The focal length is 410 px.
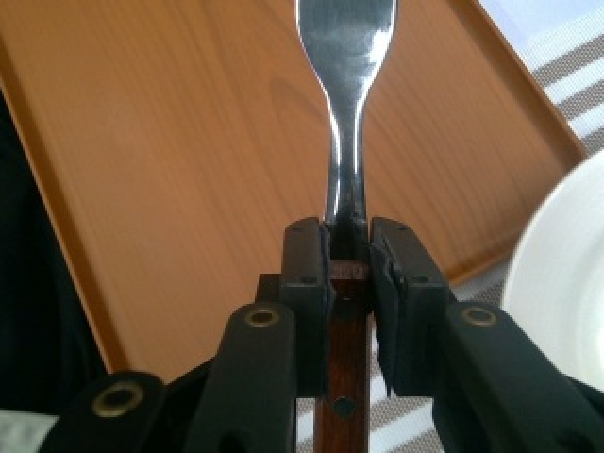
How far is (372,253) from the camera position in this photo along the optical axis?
0.094m

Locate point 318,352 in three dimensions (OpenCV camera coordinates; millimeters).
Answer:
(3, 23, 75)

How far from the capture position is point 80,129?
251 millimetres

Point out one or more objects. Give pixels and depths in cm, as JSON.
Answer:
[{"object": "fork", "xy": [346, 114], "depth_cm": 9.6}, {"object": "tray", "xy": [193, 161], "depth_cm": 24.0}]

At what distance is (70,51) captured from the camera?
262mm

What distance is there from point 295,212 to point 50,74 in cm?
18.3

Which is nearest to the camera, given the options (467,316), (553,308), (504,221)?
(467,316)

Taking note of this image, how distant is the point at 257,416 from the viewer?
5.0 cm

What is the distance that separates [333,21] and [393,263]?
0.186 feet

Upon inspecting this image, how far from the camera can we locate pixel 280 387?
5.5cm

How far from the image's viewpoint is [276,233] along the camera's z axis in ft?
0.743

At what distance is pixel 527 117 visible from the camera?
22.1 centimetres

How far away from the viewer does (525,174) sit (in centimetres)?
21.6

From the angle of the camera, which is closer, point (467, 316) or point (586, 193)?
point (467, 316)

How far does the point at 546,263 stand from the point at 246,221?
14.9 cm

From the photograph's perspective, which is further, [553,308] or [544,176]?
[544,176]

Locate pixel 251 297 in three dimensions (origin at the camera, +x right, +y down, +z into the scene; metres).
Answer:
(-0.027, 0.038, 0.222)

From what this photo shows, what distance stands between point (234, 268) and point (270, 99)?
10.1 centimetres
